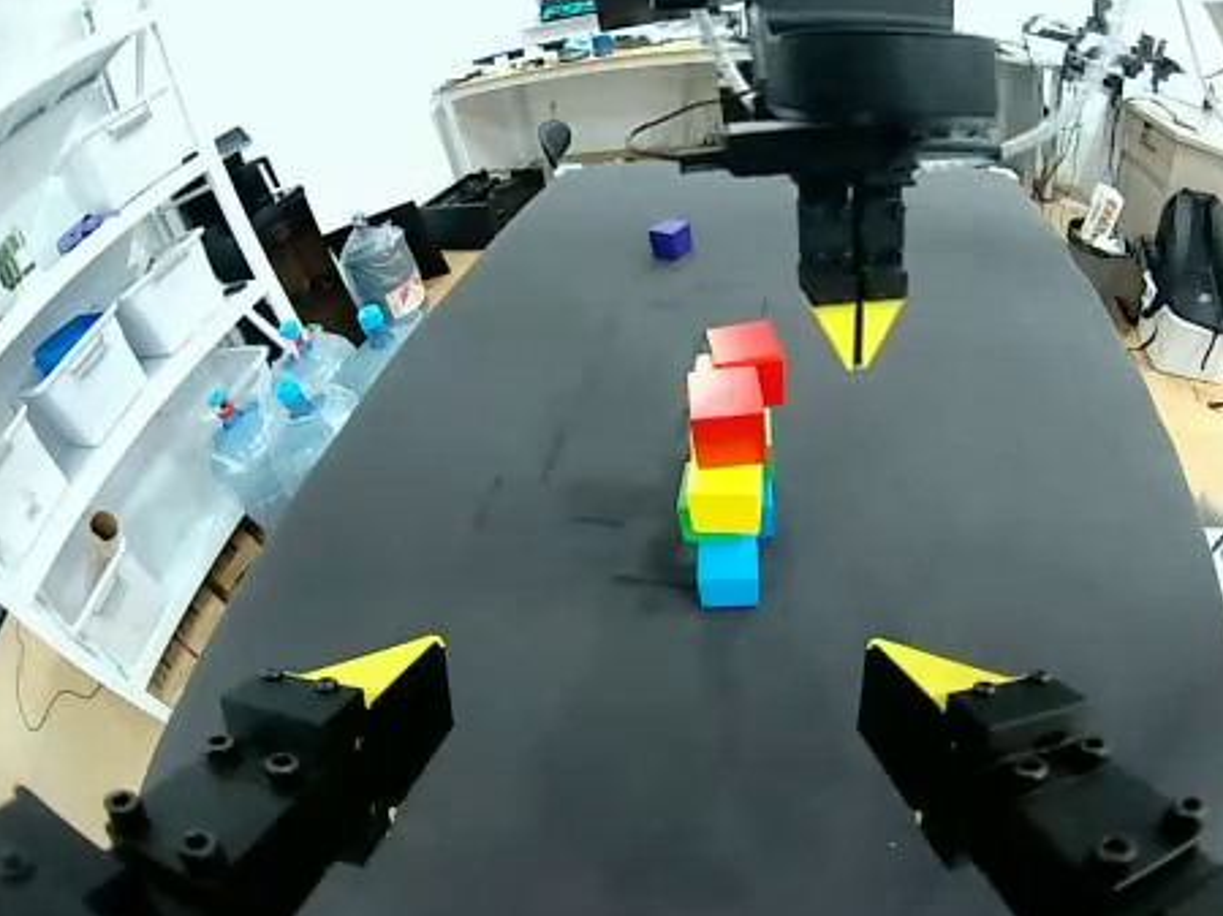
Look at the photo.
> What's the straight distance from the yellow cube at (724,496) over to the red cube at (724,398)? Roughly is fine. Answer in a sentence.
The actual distance between the yellow cube at (724,496) and the red cube at (724,398) is close to 42 millimetres.
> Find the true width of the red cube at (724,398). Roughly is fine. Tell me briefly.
In reality, the red cube at (724,398) is 29 millimetres wide.
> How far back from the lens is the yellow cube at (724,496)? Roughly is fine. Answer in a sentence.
Measured from the camera, the yellow cube at (724,496) is 240 millimetres away.
